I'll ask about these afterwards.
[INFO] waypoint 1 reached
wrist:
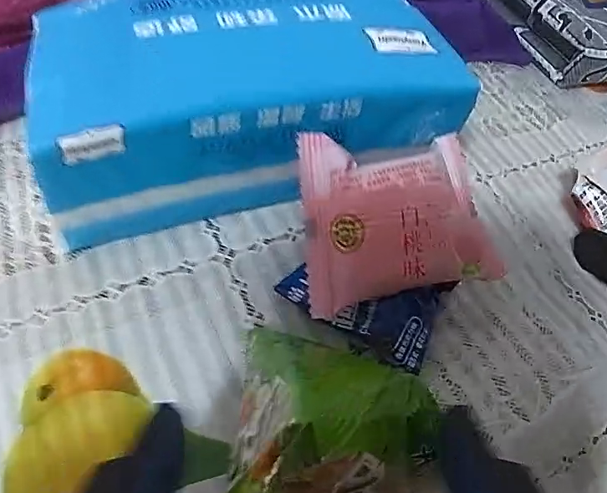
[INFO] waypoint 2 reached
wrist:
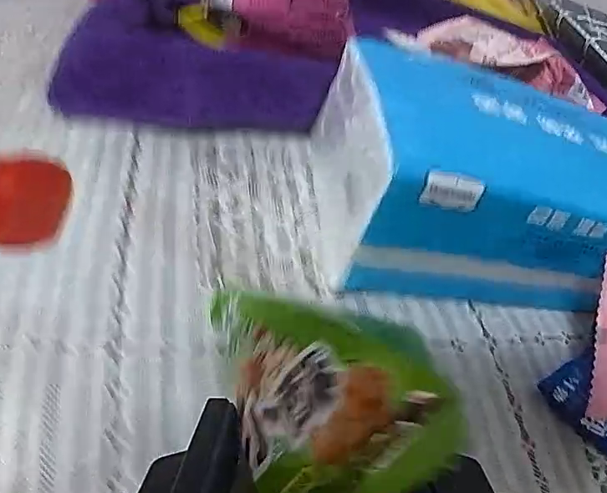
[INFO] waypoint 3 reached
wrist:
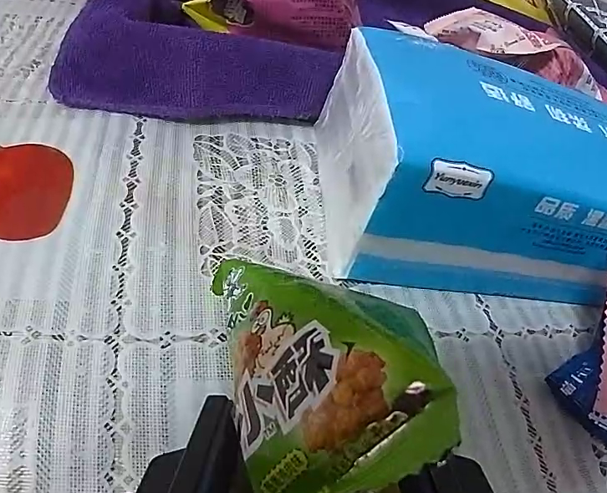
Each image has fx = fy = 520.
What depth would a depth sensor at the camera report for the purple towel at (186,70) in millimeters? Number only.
196
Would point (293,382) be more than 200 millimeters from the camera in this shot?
no
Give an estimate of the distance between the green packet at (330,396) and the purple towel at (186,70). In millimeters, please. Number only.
158
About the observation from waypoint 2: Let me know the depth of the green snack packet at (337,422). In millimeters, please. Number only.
78
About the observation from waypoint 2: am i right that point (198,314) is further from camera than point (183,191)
no
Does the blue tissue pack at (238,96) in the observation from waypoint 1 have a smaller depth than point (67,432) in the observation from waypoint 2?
no
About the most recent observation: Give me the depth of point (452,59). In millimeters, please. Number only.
172
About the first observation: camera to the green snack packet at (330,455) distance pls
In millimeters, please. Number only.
96
